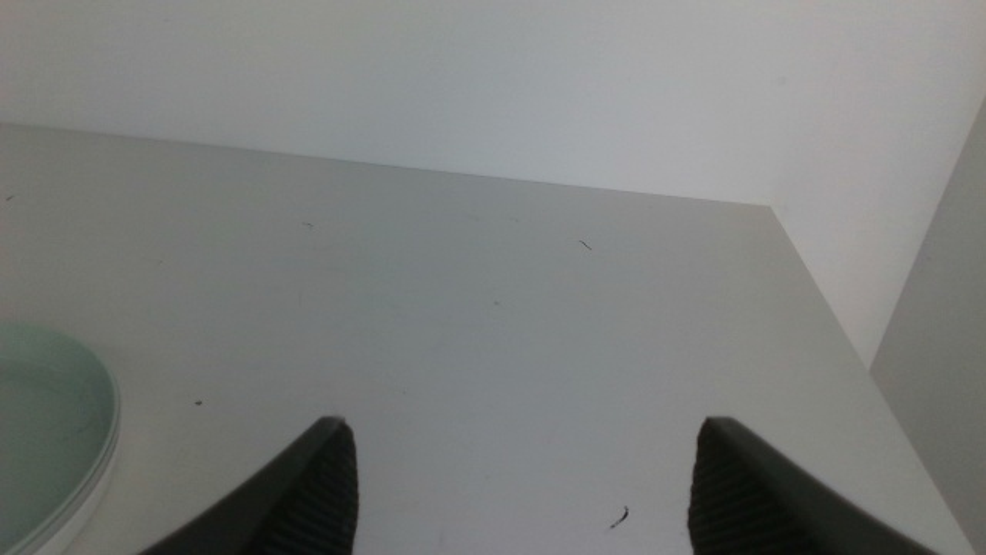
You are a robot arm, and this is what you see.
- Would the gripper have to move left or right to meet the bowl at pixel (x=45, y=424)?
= left
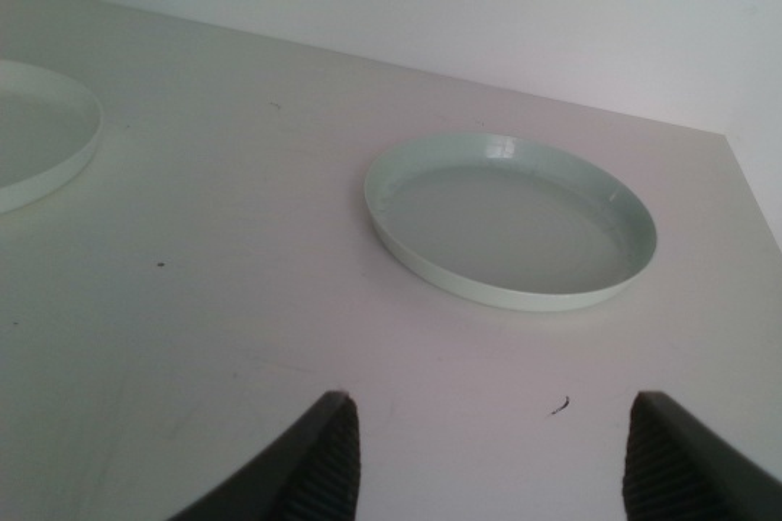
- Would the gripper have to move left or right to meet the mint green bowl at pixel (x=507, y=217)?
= right
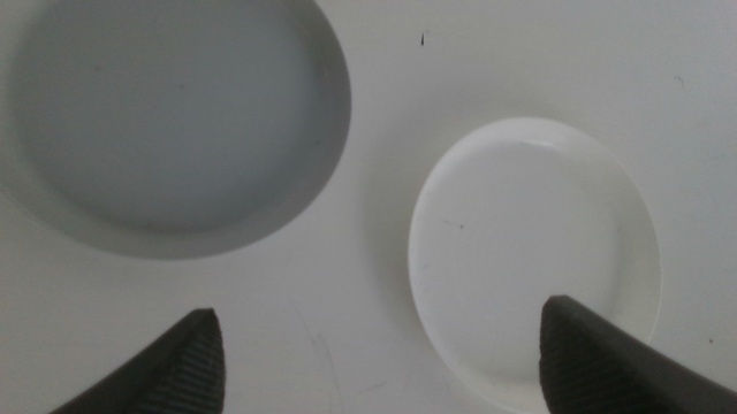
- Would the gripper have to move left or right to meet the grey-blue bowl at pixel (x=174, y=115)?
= left
